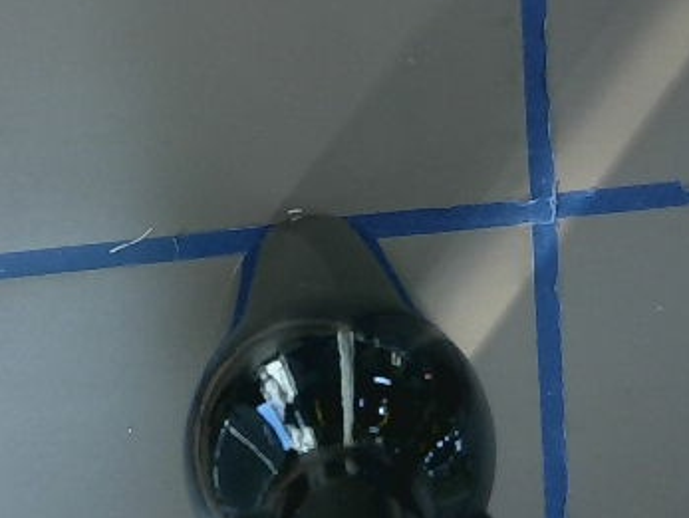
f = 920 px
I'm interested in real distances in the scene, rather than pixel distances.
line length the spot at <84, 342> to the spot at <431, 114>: 16.0 cm
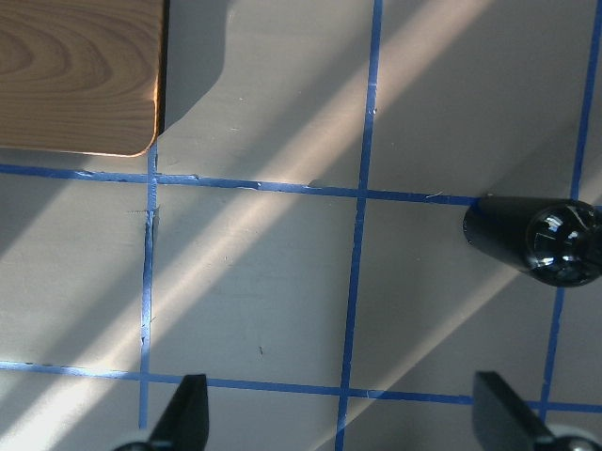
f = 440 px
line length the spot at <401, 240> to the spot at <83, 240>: 36.8 cm
